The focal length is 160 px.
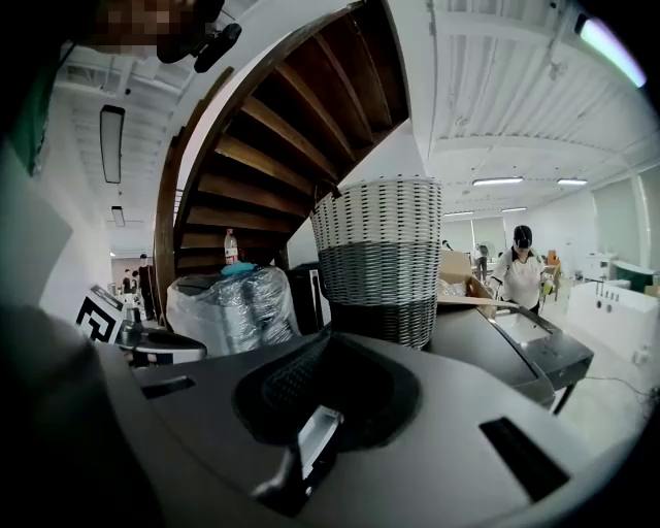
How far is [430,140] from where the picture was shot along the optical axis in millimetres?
1400

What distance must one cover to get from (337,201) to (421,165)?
1563 millimetres

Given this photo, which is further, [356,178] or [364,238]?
[356,178]

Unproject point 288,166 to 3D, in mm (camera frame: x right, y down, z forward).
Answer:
(-383, -809, 1227)

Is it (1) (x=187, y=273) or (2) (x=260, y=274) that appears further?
(1) (x=187, y=273)

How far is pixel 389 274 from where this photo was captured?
13.31 inches

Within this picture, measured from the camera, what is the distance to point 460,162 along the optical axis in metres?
1.93

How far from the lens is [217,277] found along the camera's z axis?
586 mm

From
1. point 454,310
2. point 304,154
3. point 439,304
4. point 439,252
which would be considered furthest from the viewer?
point 304,154

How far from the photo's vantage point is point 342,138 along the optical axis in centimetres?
121.8

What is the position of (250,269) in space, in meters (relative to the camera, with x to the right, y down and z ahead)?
(-0.390, 0.054, 0.692)

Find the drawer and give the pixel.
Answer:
(311,440)

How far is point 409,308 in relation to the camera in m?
0.34

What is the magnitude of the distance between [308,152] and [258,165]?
1.406 feet

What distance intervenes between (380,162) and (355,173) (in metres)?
0.29

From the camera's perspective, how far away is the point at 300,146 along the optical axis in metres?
1.03

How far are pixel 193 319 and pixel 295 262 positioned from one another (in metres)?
1.64

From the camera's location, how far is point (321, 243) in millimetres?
459
